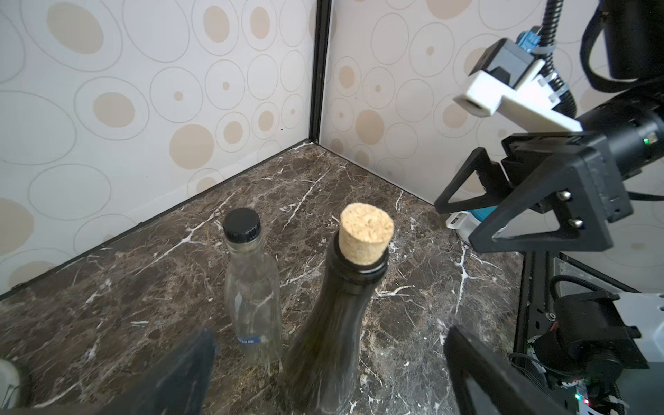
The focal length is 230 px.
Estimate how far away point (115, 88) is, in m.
0.401
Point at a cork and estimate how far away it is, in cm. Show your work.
Pixel: (366, 233)
Edges: (363, 265), (369, 204)
Apparent size = √((369 - 363)² + (265 - 204)²) = 61 px
Real size ≈ 2.4 cm
Depth = focal length · real size / apparent size = 230 · 2.4 / 61 = 9.0 cm
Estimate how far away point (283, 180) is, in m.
0.661
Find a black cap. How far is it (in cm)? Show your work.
Pixel: (242, 226)
Edges: (223, 226), (260, 224)
Apparent size = √((260 - 223)² + (226 - 224)²) = 37 px
Real size ≈ 2.8 cm
Depth = focal length · real size / apparent size = 230 · 2.8 / 37 = 17.4 cm
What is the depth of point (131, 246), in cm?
46.2
